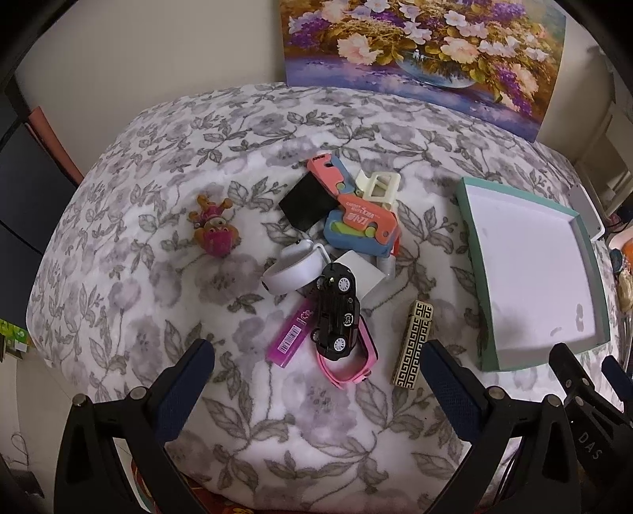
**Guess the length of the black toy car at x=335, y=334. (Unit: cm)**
7.3 centimeters

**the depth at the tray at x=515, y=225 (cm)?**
24.7 centimeters

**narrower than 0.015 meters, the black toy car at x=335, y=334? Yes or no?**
no

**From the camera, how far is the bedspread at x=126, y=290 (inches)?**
9.7 inches

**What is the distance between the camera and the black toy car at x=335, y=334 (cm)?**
17.5 centimeters

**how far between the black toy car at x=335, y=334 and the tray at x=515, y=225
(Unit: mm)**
293 millimeters

